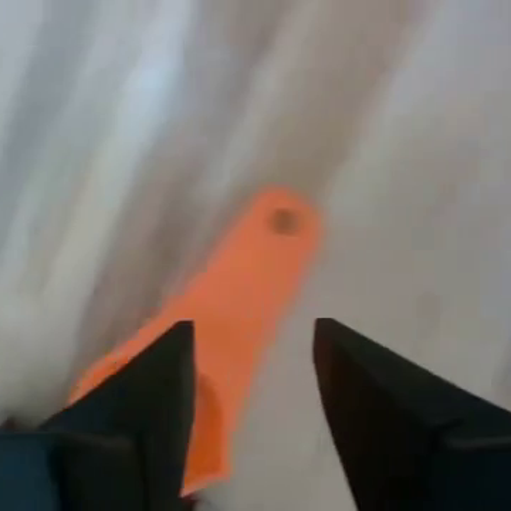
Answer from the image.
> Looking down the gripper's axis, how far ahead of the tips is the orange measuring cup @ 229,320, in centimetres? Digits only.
5.6
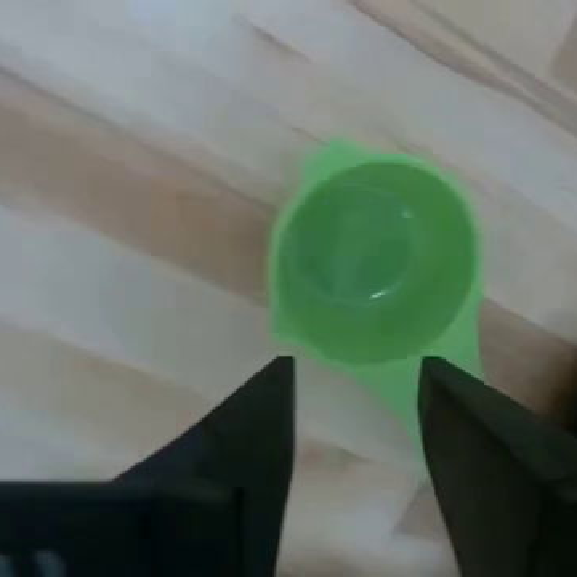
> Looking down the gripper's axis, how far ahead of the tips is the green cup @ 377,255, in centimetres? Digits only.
10.5
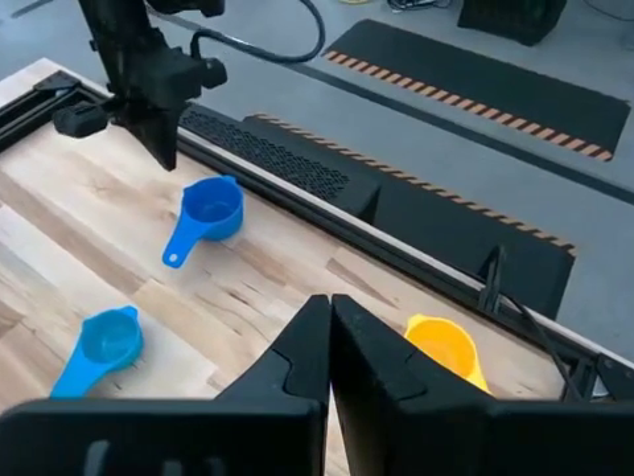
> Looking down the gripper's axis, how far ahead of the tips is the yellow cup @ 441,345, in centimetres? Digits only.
29.4
